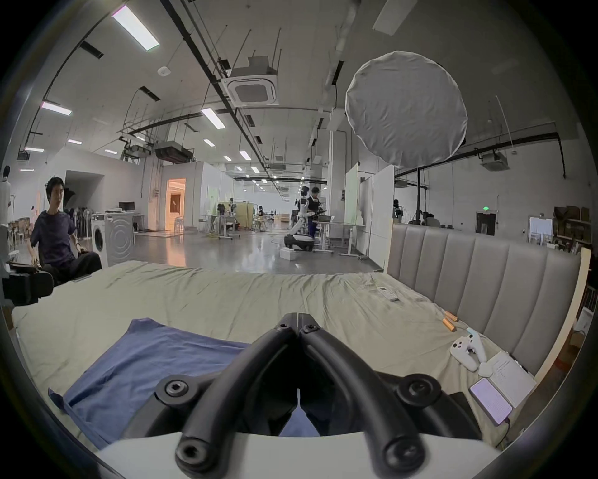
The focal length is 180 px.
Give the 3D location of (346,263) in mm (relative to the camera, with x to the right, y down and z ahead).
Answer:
(897, 449, 3271)

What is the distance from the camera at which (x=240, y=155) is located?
725.2cm

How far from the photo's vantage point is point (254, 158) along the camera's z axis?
7.411 m

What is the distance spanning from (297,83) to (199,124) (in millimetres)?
4125

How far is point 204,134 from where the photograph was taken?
594.6cm

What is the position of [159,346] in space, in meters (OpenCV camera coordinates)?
(-0.393, 0.299, 0.331)

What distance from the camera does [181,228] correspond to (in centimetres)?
582.0

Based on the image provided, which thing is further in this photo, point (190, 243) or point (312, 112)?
point (312, 112)

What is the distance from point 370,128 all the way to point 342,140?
5.591 meters

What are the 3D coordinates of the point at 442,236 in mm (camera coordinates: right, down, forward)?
(657, -13, 640)

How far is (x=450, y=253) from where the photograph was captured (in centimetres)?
58.4

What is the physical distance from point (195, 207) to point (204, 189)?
849mm

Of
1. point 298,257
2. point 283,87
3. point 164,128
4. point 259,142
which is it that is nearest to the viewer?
point 298,257

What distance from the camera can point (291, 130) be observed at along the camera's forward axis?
6518mm

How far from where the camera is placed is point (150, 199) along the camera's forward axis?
5.445 m

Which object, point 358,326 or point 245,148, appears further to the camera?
point 245,148

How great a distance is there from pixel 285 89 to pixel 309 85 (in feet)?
2.588

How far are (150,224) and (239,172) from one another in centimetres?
456.6

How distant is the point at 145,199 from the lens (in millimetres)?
5317

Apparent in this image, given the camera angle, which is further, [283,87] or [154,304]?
[283,87]

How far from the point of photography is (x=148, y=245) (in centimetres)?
371.9

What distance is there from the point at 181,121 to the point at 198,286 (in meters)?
7.622

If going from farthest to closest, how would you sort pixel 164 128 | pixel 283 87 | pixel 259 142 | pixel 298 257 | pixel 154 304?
pixel 259 142 → pixel 164 128 → pixel 283 87 → pixel 298 257 → pixel 154 304
